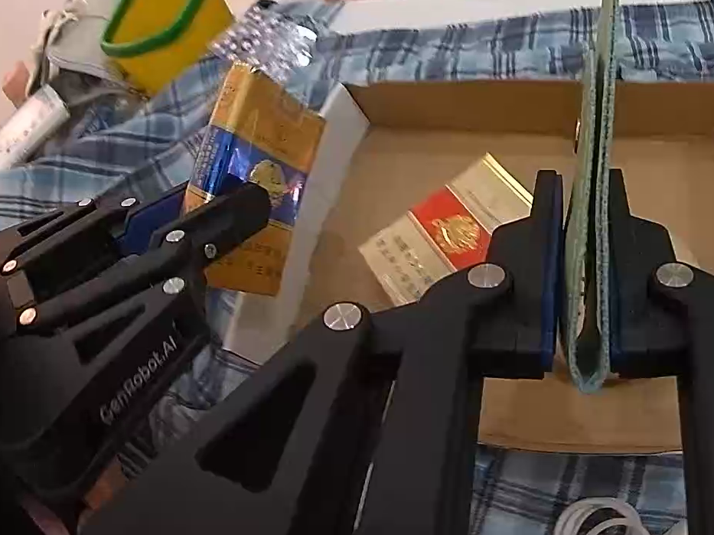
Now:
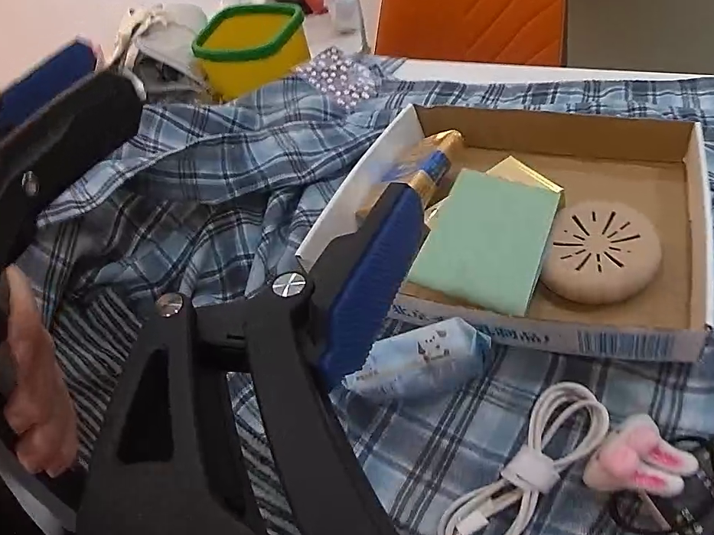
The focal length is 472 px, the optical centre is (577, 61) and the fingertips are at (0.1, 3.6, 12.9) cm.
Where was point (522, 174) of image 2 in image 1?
[501, 187]
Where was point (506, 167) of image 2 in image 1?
[480, 175]
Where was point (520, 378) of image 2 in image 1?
[531, 477]
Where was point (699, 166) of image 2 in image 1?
out of view
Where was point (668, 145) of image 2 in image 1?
[697, 112]
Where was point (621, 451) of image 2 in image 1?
out of view
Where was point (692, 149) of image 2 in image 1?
out of view
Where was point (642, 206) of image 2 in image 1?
[665, 205]
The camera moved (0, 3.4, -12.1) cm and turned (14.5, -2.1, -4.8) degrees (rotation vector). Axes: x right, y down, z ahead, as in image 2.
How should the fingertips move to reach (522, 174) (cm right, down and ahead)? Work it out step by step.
In image 1: (501, 187)
Lens distortion: small
Without the rotation = (501, 187) rotated by (-14.5, 2.1, 4.8) degrees = (495, 319)
Shift in y = 319 - 174 = 145 px
Pixels from centre = 319 - 61 = 258 px
Depth = (focal length × move down - pixels from centre × move ahead) / shift = (472 × 3.4 - 258 × (-12.1)) / 145 = (1604.8 - (-3121.8)) / 145 = 4726.6 / 145 = 32.6 cm
Right of the camera ≈ -3.9 cm
Down from the camera ≈ 8.0 cm
From the fingertips = (right, down, depth) - fingertips = (-3.9, 8.0, 32.6) - (0.1, 3.6, 12.9) = (-4.0, 4.4, 19.7) cm
Between the fingers? no
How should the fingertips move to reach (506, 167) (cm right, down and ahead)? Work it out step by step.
In image 1: (480, 175)
Lens distortion: small
Without the rotation = (480, 175) rotated by (-14.5, 2.1, 4.8) degrees = (474, 302)
Shift in y = 302 - 167 = 135 px
Pixels from centre = 302 - 61 = 241 px
Depth = (focal length × move down - pixels from centre × move ahead) / shift = (472 × 3.4 - 241 × (-12.1)) / 135 = (1604.8 - (-2916.1)) / 135 = 4520.9 / 135 = 33.5 cm
Right of the camera ≈ -5.1 cm
Down from the camera ≈ 7.7 cm
From the fingertips = (right, down, depth) - fingertips = (-5.1, 7.7, 33.5) - (0.1, 3.6, 12.9) = (-5.2, 4.1, 20.6) cm
Between the fingers? no
